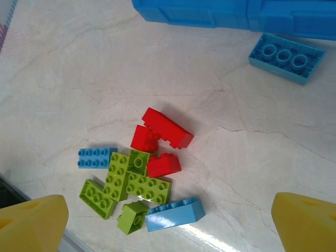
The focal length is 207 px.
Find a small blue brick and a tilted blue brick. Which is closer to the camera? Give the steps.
Small blue brick: pixel (97, 157), depth ~ 31.3 cm
Tilted blue brick: pixel (175, 214), depth ~ 23.0 cm
Comparison: 23.0 < 31.3
Closer: tilted blue brick
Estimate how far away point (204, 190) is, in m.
0.250
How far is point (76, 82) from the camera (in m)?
0.392
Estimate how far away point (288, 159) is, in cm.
21.6
